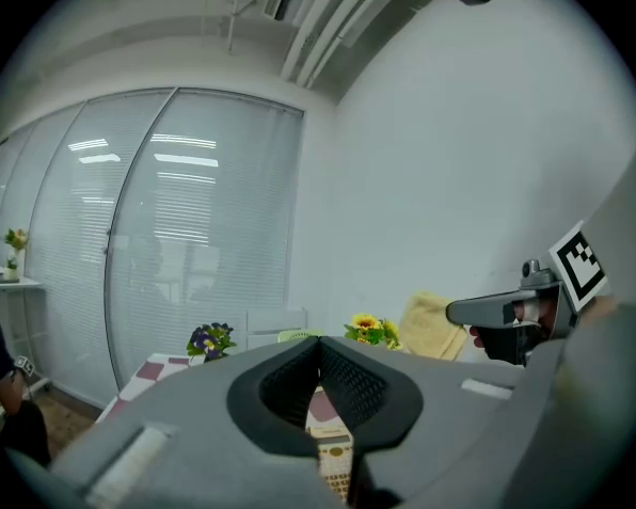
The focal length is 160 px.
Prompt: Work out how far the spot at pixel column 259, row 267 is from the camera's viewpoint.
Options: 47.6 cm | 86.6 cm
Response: 86.6 cm

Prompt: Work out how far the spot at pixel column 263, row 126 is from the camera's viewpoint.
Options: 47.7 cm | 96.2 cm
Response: 96.2 cm

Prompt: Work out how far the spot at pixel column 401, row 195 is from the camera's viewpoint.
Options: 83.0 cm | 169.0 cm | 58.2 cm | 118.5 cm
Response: 58.2 cm

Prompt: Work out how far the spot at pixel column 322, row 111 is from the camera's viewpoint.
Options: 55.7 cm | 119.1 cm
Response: 119.1 cm

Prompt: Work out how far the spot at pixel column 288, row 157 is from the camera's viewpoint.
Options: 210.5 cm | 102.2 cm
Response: 102.2 cm

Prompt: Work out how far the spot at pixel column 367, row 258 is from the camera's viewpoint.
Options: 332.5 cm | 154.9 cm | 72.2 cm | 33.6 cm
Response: 72.2 cm

